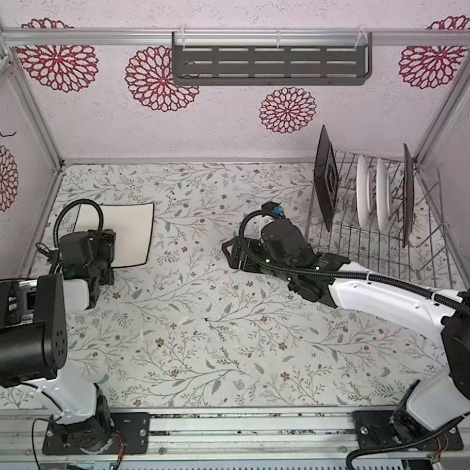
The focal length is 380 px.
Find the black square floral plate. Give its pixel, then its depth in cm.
(326, 174), 93.3 cm
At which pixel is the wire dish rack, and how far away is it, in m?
(391, 216), 1.013 m
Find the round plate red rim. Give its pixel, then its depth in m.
(383, 179), 0.982 m
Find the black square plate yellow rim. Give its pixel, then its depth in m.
(409, 175), 0.931 m
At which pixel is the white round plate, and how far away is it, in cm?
(363, 178), 98.2 cm
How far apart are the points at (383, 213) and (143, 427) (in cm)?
73.0
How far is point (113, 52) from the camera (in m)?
0.991
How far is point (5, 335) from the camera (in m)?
0.484
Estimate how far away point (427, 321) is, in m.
0.484
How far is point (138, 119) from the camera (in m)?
1.146
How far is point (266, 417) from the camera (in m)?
0.793
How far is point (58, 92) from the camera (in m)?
1.069
